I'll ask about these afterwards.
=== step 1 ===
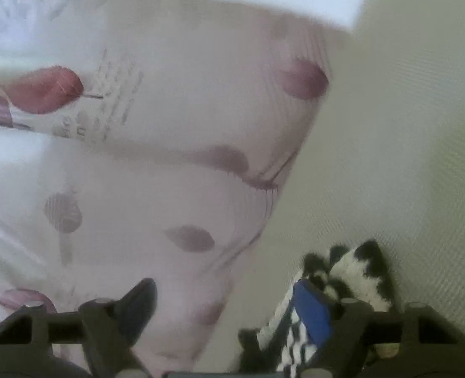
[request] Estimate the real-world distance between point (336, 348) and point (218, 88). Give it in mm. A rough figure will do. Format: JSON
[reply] {"value_mm": 364}
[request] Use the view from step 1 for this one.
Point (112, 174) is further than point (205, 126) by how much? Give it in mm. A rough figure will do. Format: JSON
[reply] {"value_mm": 61}
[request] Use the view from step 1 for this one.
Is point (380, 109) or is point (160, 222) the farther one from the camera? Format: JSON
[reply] {"value": "point (160, 222)"}
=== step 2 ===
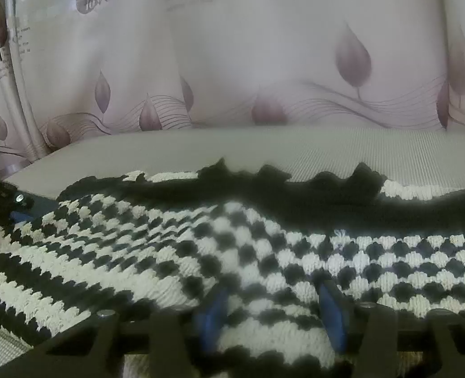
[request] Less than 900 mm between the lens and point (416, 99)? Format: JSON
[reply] {"value": true}
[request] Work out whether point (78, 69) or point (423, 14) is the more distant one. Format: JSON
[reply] {"value": "point (78, 69)"}
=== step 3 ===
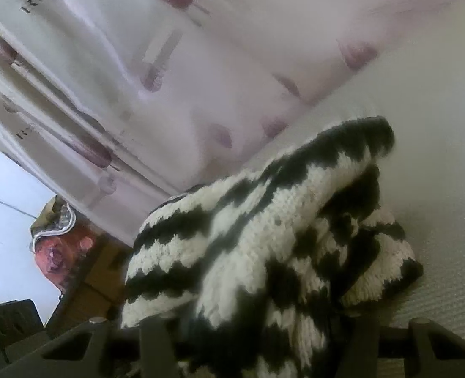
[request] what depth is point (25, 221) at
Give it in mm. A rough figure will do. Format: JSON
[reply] {"value_mm": 1394}
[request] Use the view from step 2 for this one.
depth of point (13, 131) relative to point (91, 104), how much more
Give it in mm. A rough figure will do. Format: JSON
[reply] {"value_mm": 148}
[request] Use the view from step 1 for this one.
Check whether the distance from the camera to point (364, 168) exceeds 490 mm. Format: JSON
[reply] {"value": false}
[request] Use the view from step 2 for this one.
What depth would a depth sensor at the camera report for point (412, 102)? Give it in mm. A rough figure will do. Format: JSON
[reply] {"value_mm": 418}
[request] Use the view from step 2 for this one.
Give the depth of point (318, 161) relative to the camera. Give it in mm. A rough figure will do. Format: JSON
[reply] {"value_mm": 366}
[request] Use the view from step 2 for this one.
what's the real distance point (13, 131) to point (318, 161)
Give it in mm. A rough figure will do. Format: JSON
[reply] {"value_mm": 915}
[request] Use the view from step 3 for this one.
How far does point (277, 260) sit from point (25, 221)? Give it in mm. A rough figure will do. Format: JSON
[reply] {"value_mm": 1718}
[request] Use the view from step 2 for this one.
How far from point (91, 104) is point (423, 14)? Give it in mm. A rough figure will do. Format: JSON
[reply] {"value_mm": 667}
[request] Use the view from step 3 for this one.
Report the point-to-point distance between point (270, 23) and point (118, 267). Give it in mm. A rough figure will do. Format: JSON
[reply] {"value_mm": 991}
